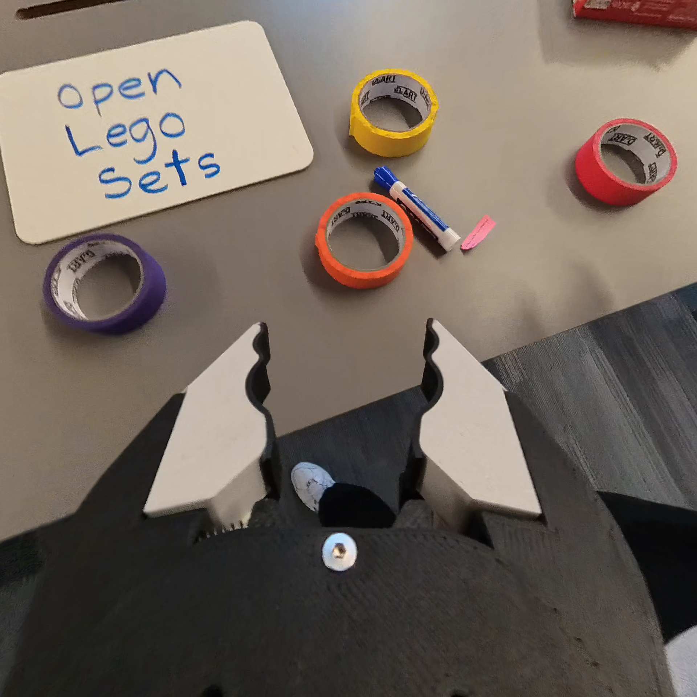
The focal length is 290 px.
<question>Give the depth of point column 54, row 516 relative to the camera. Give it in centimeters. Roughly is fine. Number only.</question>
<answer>25</answer>
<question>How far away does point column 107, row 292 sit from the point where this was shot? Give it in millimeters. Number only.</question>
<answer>294</answer>
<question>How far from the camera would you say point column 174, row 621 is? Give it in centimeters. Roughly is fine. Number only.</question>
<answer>4</answer>
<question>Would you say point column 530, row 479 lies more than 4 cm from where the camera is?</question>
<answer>Yes.</answer>
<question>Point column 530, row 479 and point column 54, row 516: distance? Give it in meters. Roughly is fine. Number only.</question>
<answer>0.37</answer>
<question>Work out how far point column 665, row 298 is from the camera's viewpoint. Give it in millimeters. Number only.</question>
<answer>1141</answer>
